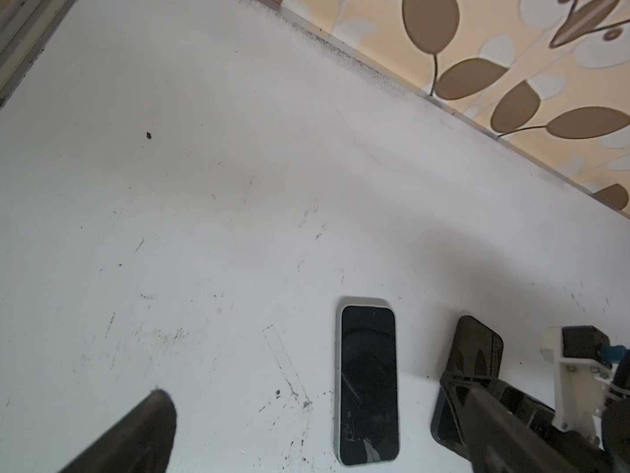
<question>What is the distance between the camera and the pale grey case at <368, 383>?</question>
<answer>31.8 cm</answer>
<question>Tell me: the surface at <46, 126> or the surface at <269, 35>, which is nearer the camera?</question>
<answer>the surface at <46, 126></answer>
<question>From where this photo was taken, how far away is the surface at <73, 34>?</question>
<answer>31.0 cm</answer>
